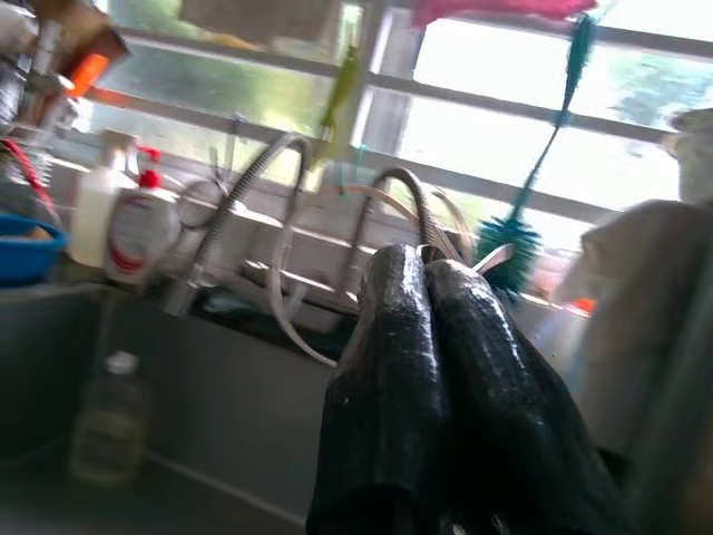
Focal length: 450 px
distance camera pixel [572, 268]
(A) 2.7 inches
(B) 5.3 inches
(C) 19.6 inches
(D) 10.1 inches
C
Measure pixel [667, 68] to pixel [572, 268], straight line.
(A) 24.6 inches
(B) 5.3 inches
(C) 2.5 inches
(D) 11.4 inches
D
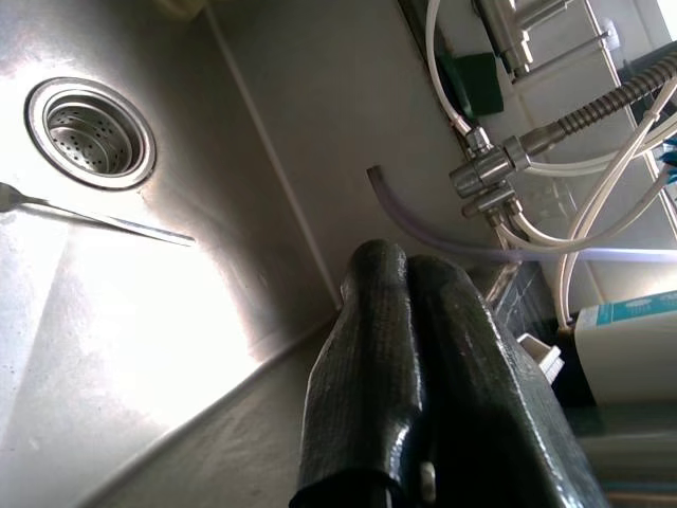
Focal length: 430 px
distance camera pixel [312, 98]
(A) 8.9 inches
(B) 4.3 inches
(C) 18.7 inches
C
Measure pixel [478, 181] to pixel [25, 152], straight line.
(A) 7.9 inches
(B) 4.8 inches
(C) 13.2 inches
(D) 21.9 inches
C
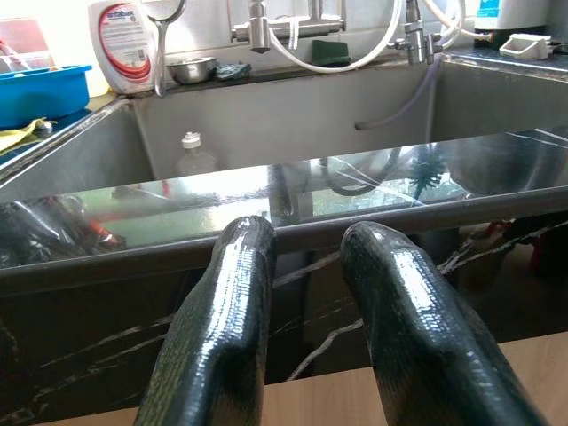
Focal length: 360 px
distance camera pixel [287, 232]
(A) 9.7 inches
(B) 6.0 inches
B
Measure pixel [287, 232] to pixel [512, 208], straight line.
(A) 4.0 inches
(B) 0.5 inches
(C) 1.0 inches
(D) 2.1 inches
A
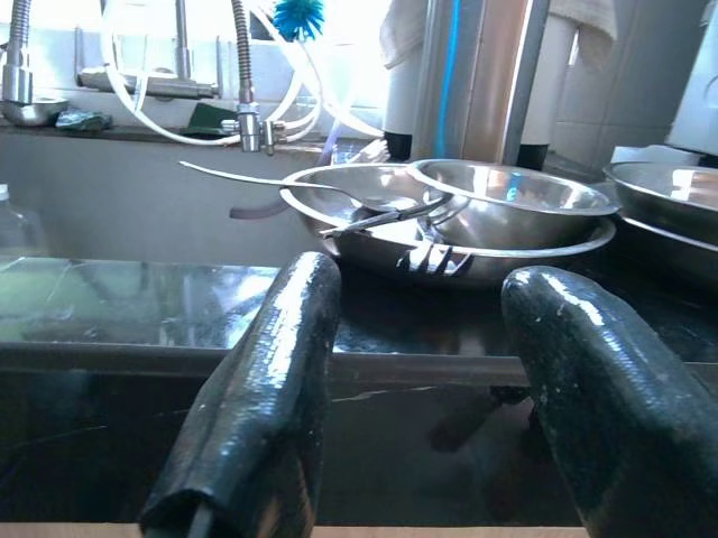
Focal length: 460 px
distance camera pixel [315, 64]
(A) 7.1 inches
(B) 12.3 inches
(C) 21.1 inches
(D) 4.1 inches
C
Measure pixel [268, 307] to pixel [315, 64], straight line.
(A) 10.9 inches
(B) 73.9 inches
(C) 20.6 inches
(D) 39.0 inches
C
